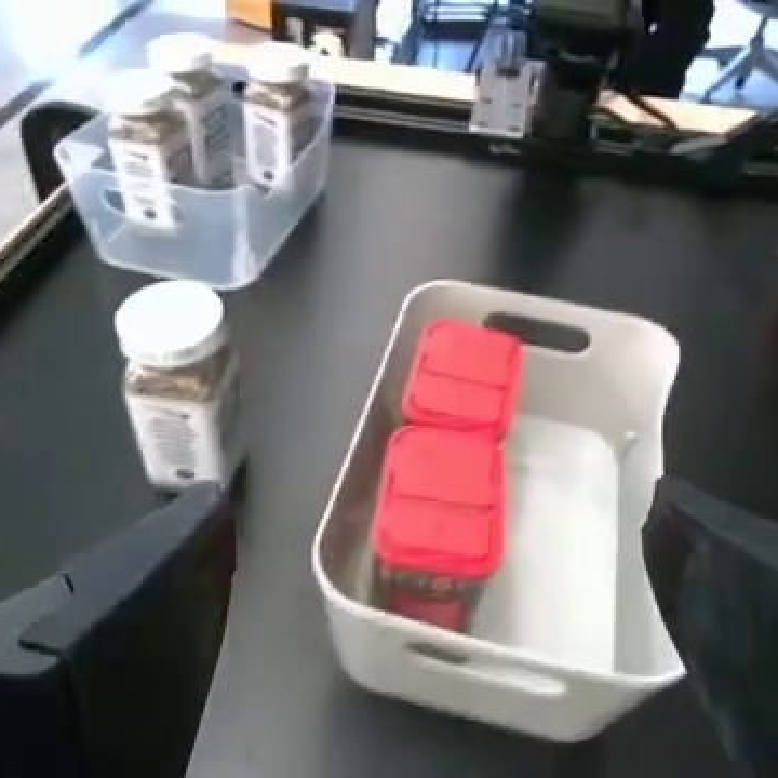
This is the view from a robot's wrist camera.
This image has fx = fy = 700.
Looking through the wrist camera, on which side of the gripper would you find the white-lidded jar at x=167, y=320: left or right? Return JSON.
=> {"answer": "left"}
For someone standing behind the camera and looking the same way, is the white-lidded jar to their left or right? Return JSON.
=> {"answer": "left"}
